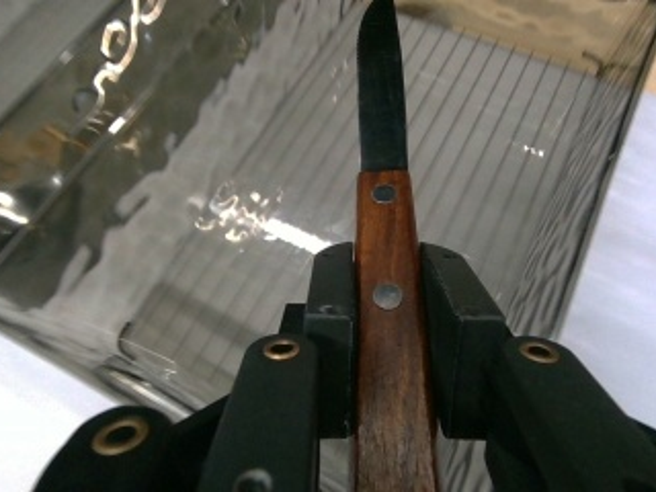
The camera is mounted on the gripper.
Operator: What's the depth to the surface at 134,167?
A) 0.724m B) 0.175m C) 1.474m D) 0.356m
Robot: B
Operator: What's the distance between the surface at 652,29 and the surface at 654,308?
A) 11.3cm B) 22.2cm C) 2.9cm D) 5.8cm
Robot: A
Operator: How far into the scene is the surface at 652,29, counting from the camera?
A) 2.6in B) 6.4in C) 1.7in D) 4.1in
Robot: B
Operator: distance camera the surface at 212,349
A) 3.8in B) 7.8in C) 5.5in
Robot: B
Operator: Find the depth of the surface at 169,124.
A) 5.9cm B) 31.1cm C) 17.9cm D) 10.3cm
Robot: C
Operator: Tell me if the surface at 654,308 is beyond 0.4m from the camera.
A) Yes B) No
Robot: B
